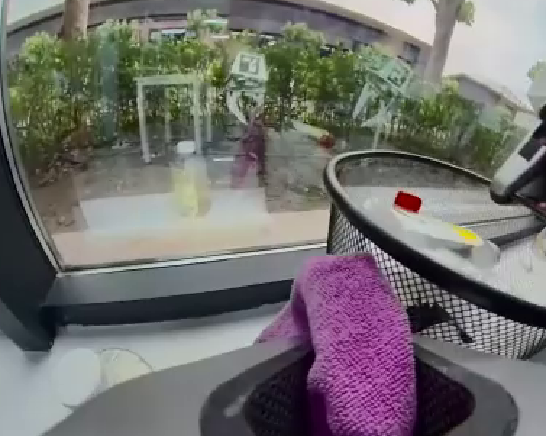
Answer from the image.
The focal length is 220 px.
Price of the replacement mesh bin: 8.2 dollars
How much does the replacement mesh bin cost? The replacement mesh bin costs 8.2 dollars.
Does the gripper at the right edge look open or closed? I can't tell, because only a small part of a dark and white device shows at the right edge.
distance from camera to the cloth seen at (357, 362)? 66 millimeters.
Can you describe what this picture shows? A purple cloth hangs over a dark grey surface beside a black mesh bin with a few items in it, in front of a window looking out on green bushes and a building.
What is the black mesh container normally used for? It is normally used for holding trash or other loose items.
